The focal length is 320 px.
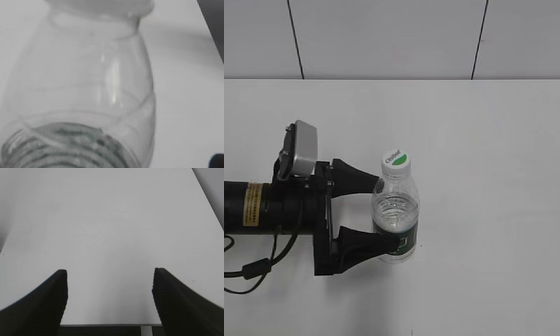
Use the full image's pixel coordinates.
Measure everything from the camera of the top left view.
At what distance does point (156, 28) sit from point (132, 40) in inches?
2.62

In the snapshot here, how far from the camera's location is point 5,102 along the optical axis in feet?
0.981

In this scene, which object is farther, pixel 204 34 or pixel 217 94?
pixel 204 34

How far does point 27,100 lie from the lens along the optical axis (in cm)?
30.6

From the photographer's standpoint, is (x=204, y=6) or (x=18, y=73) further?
(x=204, y=6)

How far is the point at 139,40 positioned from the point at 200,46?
0.091 metres

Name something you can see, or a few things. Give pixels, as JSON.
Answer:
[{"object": "bottle", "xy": [78, 154]}]

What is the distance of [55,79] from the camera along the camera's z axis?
0.346 metres

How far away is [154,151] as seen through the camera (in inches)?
11.43

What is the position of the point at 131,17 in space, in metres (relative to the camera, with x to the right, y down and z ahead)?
(0.031, -0.108, 0.527)

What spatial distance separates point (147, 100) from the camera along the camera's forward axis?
35.1 cm

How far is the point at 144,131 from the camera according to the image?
309 mm

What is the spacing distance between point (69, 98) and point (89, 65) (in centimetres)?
7.1

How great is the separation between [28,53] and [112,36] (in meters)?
0.131

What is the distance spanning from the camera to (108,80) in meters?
0.367

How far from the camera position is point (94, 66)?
1.262ft

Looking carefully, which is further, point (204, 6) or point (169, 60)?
point (204, 6)

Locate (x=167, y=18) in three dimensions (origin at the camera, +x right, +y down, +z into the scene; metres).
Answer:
(0.092, -0.110, 0.551)
